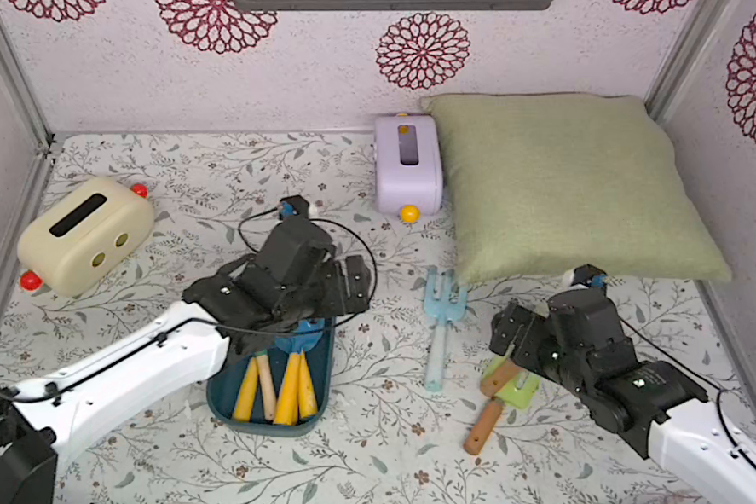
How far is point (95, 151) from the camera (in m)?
1.22
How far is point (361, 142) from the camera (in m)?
1.23
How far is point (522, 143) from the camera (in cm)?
105.2
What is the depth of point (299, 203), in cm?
76.4
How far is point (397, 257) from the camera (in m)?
1.06
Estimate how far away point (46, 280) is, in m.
0.96
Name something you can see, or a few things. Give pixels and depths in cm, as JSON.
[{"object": "cream box with red knobs", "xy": [82, 238], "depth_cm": 96.7}, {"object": "green fabric pillow", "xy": [590, 182], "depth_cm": 99.0}, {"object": "lavender box with yellow knob", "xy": [408, 167], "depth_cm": 106.6}]
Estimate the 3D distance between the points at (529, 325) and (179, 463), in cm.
49.4
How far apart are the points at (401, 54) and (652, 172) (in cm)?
46.4
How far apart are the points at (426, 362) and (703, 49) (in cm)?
72.9
